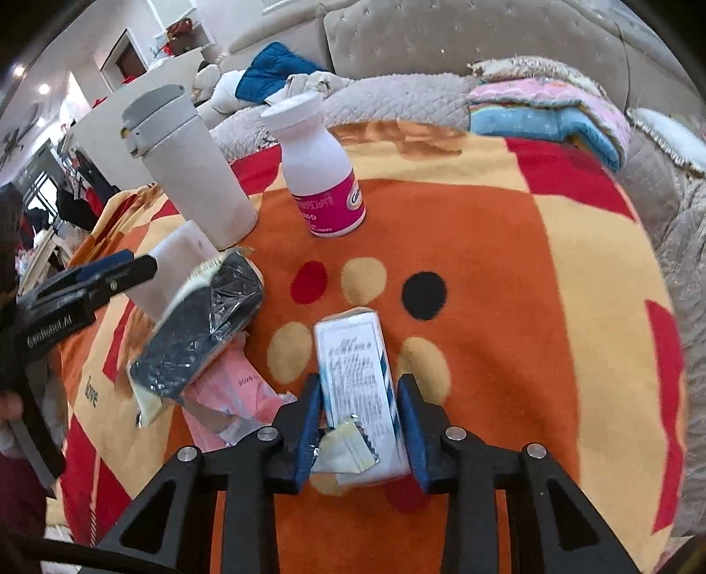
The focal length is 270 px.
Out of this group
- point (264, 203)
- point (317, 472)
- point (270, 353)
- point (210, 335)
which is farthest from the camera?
point (264, 203)

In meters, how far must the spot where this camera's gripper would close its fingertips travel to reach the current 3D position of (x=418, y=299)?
0.063

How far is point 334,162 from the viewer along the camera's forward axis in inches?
6.32

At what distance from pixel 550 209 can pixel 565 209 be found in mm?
16

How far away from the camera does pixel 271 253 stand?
213 millimetres

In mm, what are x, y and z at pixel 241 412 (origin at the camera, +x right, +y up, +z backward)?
(-56, -48, -120)

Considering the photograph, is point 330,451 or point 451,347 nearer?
point 330,451

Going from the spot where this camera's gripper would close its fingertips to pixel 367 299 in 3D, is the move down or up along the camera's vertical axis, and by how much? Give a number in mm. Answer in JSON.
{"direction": "up", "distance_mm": 45}

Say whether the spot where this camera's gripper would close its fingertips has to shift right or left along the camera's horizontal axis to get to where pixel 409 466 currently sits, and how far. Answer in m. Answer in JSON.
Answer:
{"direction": "right", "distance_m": 0.020}

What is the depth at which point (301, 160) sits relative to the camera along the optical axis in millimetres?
155

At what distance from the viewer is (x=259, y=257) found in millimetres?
215

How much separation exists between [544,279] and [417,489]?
140mm

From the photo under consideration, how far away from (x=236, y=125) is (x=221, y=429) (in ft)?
4.446

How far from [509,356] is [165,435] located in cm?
23.4

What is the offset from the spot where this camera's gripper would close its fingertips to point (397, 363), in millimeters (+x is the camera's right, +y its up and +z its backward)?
(21, 11, -10)

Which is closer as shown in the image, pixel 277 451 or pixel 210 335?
pixel 277 451

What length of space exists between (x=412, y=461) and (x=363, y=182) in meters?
0.228

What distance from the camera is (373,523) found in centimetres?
10.2

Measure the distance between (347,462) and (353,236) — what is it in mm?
154

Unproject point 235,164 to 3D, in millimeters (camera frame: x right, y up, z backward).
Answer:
(-199, 248, -371)

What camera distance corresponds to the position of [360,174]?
0.785ft

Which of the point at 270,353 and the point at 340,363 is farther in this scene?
the point at 270,353

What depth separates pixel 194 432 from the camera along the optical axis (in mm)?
125

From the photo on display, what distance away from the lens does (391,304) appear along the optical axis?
0.518 feet

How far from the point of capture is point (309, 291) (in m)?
0.181

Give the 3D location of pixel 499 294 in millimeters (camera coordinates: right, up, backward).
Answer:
(84, 11, -143)

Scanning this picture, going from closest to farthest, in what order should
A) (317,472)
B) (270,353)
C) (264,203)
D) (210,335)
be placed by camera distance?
(317,472) < (210,335) < (270,353) < (264,203)
